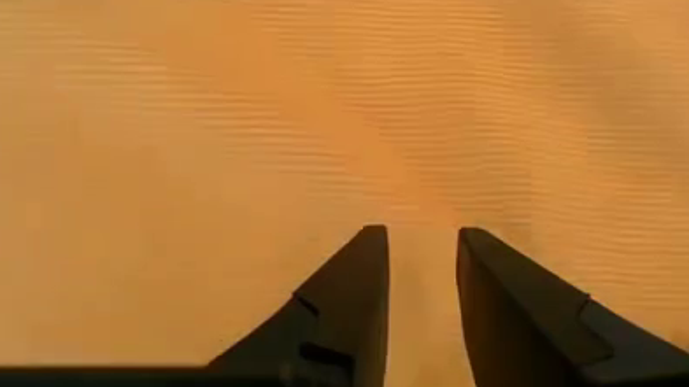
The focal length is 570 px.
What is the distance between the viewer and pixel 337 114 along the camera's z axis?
0.144 metres

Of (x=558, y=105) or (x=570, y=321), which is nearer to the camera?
(x=570, y=321)

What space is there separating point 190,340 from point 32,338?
0.038m

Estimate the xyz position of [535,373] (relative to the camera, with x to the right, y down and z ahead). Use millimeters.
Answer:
(24, 23, 73)

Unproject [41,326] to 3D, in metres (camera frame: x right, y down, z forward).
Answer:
(-0.072, 0.032, 0.142)

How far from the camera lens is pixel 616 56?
147mm

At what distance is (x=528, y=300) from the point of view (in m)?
0.076

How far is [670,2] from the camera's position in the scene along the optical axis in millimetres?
151

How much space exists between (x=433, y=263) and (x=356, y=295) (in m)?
0.065

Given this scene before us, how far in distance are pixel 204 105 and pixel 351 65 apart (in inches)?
1.52

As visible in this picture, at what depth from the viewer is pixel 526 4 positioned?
0.485 feet

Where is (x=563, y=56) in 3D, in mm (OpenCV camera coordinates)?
(58, -36, 147)

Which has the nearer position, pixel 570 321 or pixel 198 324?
pixel 570 321

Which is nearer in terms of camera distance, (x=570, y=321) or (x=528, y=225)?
(x=570, y=321)

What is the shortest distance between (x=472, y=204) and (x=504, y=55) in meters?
0.040

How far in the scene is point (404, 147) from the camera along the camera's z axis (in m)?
0.143

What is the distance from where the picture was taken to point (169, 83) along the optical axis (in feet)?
0.481

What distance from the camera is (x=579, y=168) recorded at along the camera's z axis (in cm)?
14.4

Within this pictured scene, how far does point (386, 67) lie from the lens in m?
0.144

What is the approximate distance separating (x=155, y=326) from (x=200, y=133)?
0.048 meters

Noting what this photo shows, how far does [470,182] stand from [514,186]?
0.036 ft
